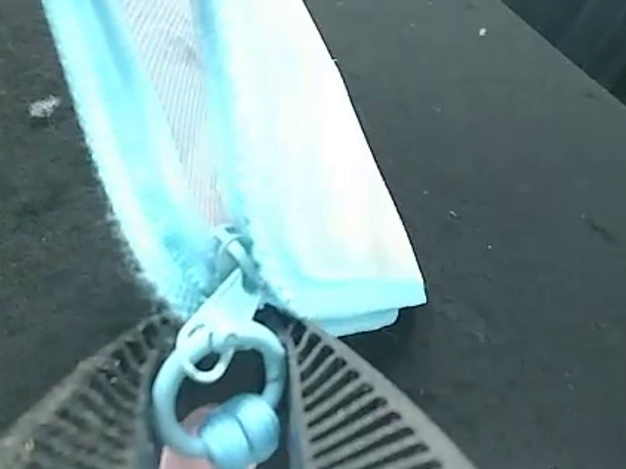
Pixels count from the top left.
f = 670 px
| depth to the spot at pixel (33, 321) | 0.228 metres |
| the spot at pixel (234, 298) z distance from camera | 0.135 metres |
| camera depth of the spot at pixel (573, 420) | 0.288 metres |
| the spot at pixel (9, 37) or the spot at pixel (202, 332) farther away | the spot at pixel (9, 37) |
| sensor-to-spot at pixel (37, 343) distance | 0.225 metres |
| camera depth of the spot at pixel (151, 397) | 0.112 metres |
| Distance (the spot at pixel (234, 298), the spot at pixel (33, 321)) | 0.125 metres |
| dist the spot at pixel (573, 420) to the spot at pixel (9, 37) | 0.297 metres |
